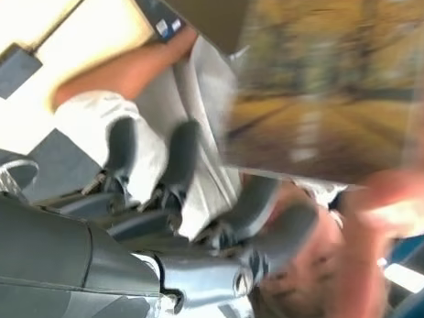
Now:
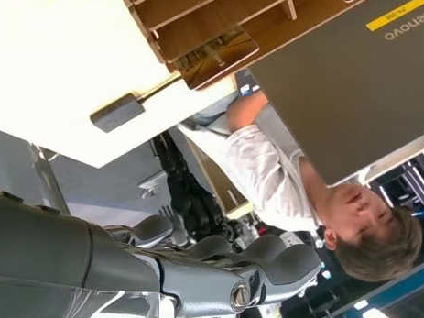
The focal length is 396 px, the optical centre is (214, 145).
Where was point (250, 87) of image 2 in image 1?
[168, 24]
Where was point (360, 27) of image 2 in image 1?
out of view
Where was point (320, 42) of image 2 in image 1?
out of view
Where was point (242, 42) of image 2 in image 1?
out of view
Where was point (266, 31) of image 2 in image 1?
out of view
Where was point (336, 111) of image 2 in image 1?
out of view
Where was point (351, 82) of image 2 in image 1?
out of view
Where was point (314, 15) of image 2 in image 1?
out of view
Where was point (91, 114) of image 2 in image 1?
out of view
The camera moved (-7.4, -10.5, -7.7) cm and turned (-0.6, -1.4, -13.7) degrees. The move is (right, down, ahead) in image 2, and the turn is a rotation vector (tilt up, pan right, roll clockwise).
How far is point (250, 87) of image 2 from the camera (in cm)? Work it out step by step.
In image 1: (168, 24)
Lens distortion: small
Corrected for the turn = (168, 24) rotated by (0.6, 1.4, 13.7) degrees = (208, 13)
Shift in y = 13 - 87 = -74 px
Pixels from centre = 13 - 145 = -132 px
Depth = (focal length · move down - pixels from centre · move ahead) / shift = (396 · (-10.5) - (-132) · (-7.7)) / (-74) = (-4158 - 1016.4) / (-74) = -5174.4 / (-74) = 69.9 cm
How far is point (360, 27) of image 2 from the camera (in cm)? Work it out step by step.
In image 1: out of view, so can't triangulate
Depth by eye ≈ 44.5 cm
